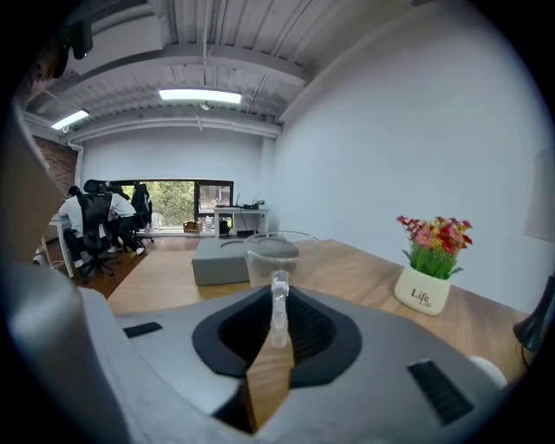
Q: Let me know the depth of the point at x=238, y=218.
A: Depth: 3.231 meters.
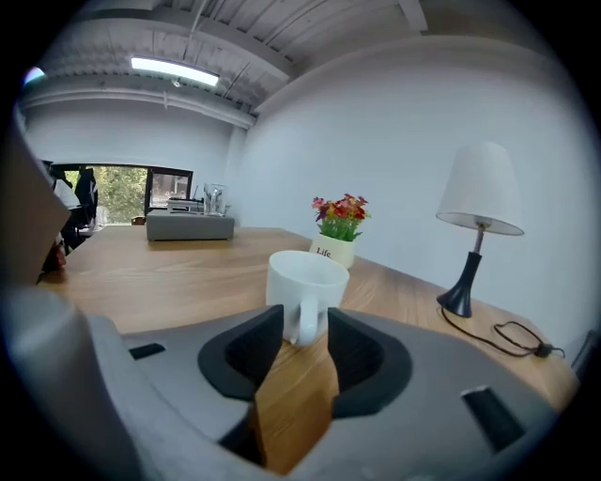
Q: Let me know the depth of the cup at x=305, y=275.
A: Depth: 0.162 meters.
